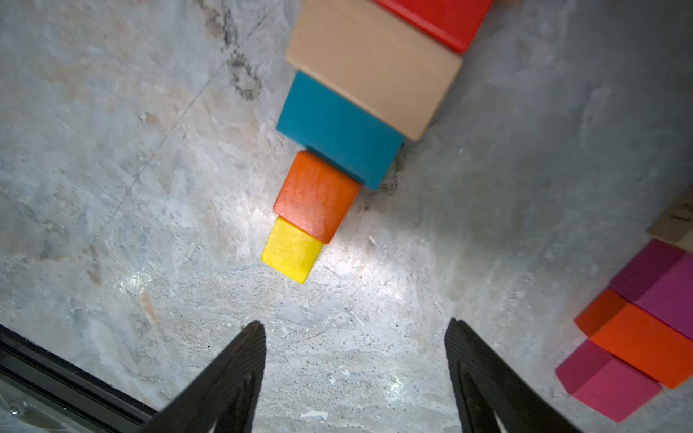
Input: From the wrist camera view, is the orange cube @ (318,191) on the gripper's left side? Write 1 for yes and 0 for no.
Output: 1
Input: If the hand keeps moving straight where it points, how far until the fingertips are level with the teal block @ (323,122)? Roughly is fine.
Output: 5 centimetres.
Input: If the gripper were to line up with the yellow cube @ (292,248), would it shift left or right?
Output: Left.
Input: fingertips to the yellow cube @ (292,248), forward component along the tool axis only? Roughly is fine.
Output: 4 centimetres.
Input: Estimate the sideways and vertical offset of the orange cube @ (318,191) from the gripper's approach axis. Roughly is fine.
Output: Left by 2 centimetres, up by 5 centimetres.
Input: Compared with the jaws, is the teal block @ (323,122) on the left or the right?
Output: Left.
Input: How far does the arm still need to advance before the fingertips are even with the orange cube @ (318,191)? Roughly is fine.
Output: 4 centimetres.
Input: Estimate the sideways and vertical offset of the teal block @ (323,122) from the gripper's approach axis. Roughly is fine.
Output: Left by 1 centimetre, up by 7 centimetres.
